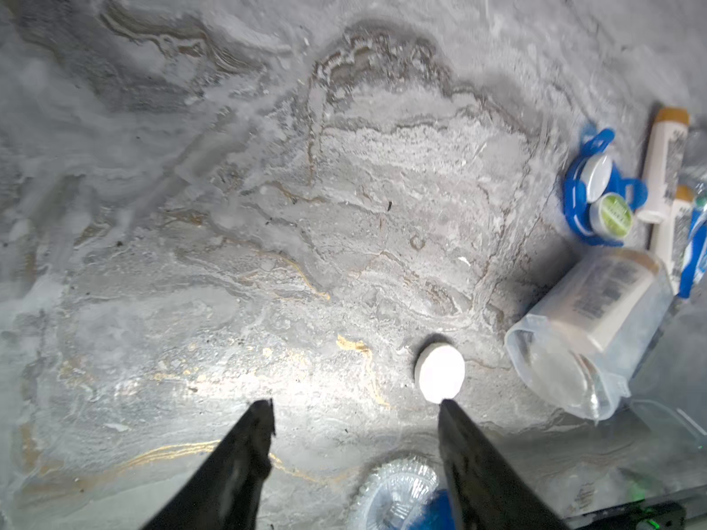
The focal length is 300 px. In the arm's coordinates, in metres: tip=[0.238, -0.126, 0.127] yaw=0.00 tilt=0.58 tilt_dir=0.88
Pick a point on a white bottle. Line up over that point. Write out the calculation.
White bottle: pixel (603, 298)
Going straight down, the gripper lands at: (289, 323)
Offset right in the picture ≈ 0.225 m
Offset up in the picture ≈ 0.012 m
Picture right, in the arm's axes = (cos(yaw), sin(yaw)) = (cos(0.00), sin(0.00)) = (1.000, 0.000)
Picture up, in the arm's axes = (-sin(yaw), cos(yaw)) = (0.000, 1.000)
Move = offset right × picture right + offset up × picture up = 0.225 × (1.000, 0.000) + 0.012 × (0.000, 1.000) = (0.225, 0.012) m
New position = tip + move = (0.238, -0.126) + (0.225, 0.012) = (0.463, -0.114) m
Length of the move = √(0.225² + 0.012²) = 0.225 m
Lined up already (within 0.02 m)? 0.225 ≥ 0.02, so no
